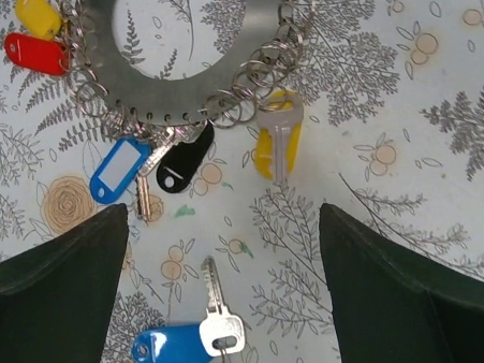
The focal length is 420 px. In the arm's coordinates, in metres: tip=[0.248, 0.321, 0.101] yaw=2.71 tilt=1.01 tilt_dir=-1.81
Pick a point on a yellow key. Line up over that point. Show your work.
Yellow key: at (264, 144)
Going straight down, the gripper lands at: (270, 210)
Gap right in the picture ≈ -0.002 m
Gap up in the picture ≈ 0.035 m
Picture right, in the arm's axes = (cos(yaw), sin(yaw)) = (cos(2.71), sin(2.71)) = (-0.908, 0.418)
Picture up, in the arm's axes = (-sin(yaw), cos(yaw)) = (-0.418, -0.908)
Move = gap right × picture right + gap up × picture up = -0.002 × (-0.908, 0.418) + 0.035 × (-0.418, -0.908) = (-0.013, -0.033) m
Target = tip + move = (0.248, 0.321) + (-0.013, -0.033) = (0.235, 0.288) m
Distance to move = √((-0.013)² + (-0.033)²) = 0.035 m
Lined up to begin with (within 0.02 m)? 0.035 ≥ 0.02, so no
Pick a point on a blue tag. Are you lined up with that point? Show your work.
Blue tag: at (169, 347)
Going straight down, the gripper lands at: (270, 210)
Gap right in the picture ≈ -0.057 m
Gap up in the picture ≈ -0.077 m
Picture right, in the arm's axes = (cos(yaw), sin(yaw)) = (cos(2.71), sin(2.71)) = (-0.908, 0.418)
Picture up, in the arm's axes = (-sin(yaw), cos(yaw)) = (-0.418, -0.908)
Move = gap right × picture right + gap up × picture up = -0.057 × (-0.908, 0.418) + (-0.077) × (-0.418, -0.908) = (0.084, 0.046) m
Target = tip + move = (0.248, 0.321) + (0.084, 0.046) = (0.332, 0.367) m
Distance to move = √(0.084² + 0.046²) = 0.096 m
Lined up (within 0.02 m)? 0.096 ≥ 0.02, so no
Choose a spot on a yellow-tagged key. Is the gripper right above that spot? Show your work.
Yellow-tagged key: at (38, 15)
Going straight down, the gripper lands at: (270, 210)
Gap right in the picture ≈ -0.150 m
Gap up in the picture ≈ 0.126 m
Picture right, in the arm's axes = (cos(yaw), sin(yaw)) = (cos(2.71), sin(2.71)) = (-0.908, 0.418)
Picture up, in the arm's axes = (-sin(yaw), cos(yaw)) = (-0.418, -0.908)
Move = gap right × picture right + gap up × picture up = -0.150 × (-0.908, 0.418) + 0.126 × (-0.418, -0.908) = (0.084, -0.177) m
Target = tip + move = (0.248, 0.321) + (0.084, -0.177) = (0.332, 0.144) m
Distance to move = √(0.084² + (-0.177)²) = 0.196 m
Lined up (within 0.02 m)? 0.196 ≥ 0.02, so no
